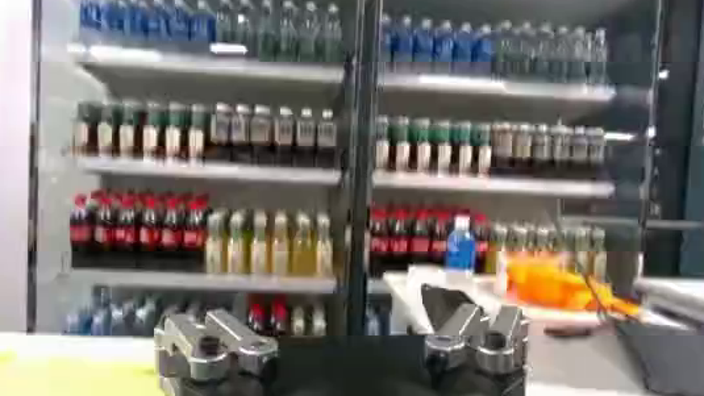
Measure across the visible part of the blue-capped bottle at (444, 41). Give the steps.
Physical size ~ 16.1 cm
Edges: (444, 21), (444, 73)
Size in the image = 73 - 21 = 52 px
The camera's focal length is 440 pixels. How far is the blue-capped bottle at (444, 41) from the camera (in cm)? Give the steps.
Depth = focal length * physical size / size in the image = 440 * 16.1 / 52 = 136.2 cm
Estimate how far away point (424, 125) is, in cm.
143.5
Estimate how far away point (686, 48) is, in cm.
228.5
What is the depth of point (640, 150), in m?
1.443
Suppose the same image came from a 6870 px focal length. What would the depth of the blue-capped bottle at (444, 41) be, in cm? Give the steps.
Depth = focal length * physical size / size in the image = 6870 * 16.1 / 52 = 2127.1 cm
